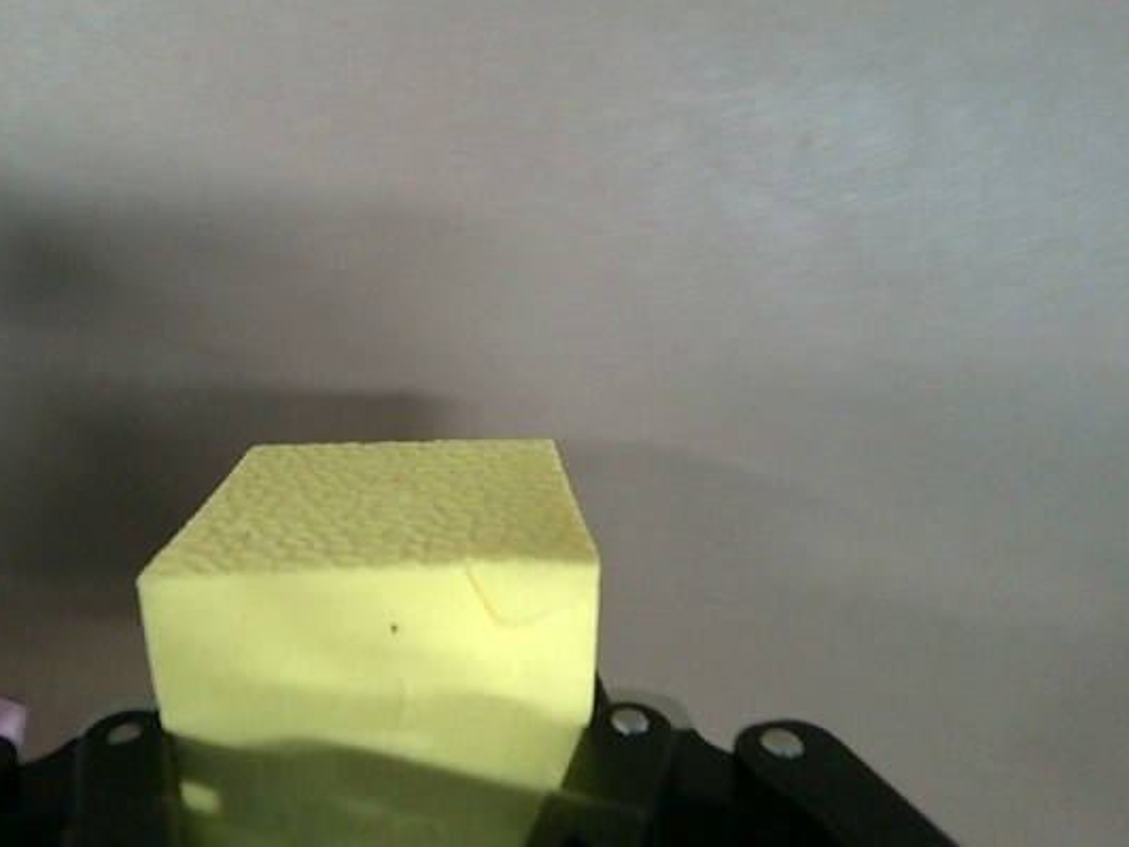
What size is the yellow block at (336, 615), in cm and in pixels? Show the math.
Real span ≈ 5.8 cm
Opposite edges: (143, 615), (597, 615)
Span in pixels = 597 − 143 = 454 px
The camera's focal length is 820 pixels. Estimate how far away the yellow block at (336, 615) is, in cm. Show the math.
Depth = focal length × real span ÷ span in pixels = 820 × 5.8 ÷ 454 = 10.5 cm
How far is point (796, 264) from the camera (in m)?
0.200
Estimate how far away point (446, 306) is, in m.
0.206
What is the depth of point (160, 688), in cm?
10.8
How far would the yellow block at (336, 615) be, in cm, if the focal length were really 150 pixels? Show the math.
Depth = focal length × real span ÷ span in pixels = 150 × 5.8 ÷ 454 = 1.9 cm
